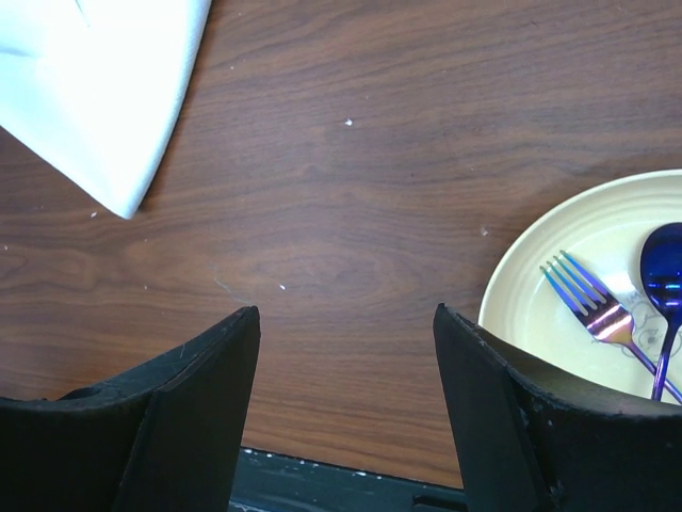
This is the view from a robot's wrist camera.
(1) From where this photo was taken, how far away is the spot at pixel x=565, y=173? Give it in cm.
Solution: From where the picture was taken, the spot at pixel x=565, y=173 is about 25.5 cm away.
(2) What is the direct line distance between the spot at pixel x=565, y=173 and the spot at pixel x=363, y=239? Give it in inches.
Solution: Measured in 3D, the distance from the spot at pixel x=565, y=173 to the spot at pixel x=363, y=239 is 5.5 in.
